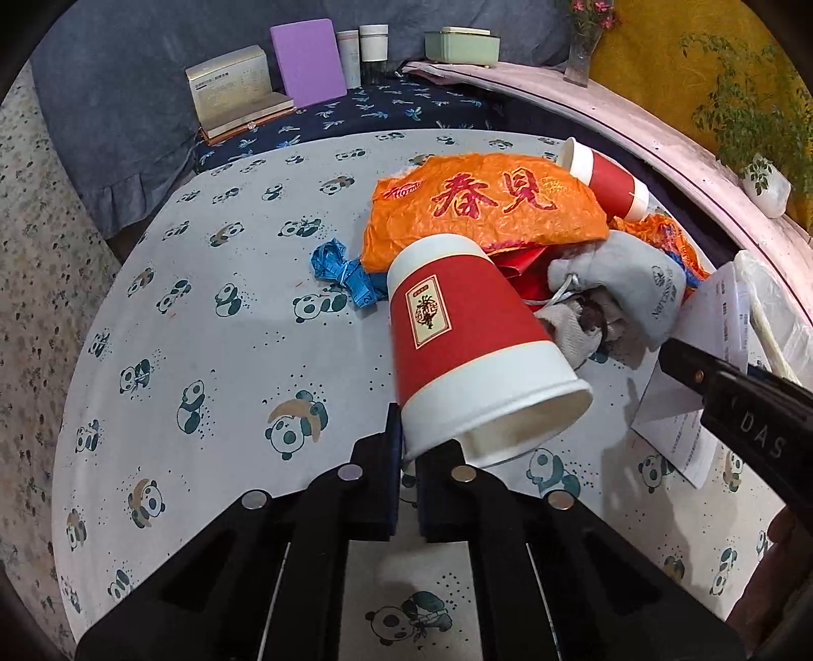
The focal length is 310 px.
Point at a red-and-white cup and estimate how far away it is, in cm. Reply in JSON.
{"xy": [481, 375], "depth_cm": 8.5}
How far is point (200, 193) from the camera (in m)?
0.306
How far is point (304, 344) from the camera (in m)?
0.173
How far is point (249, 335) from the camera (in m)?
0.177
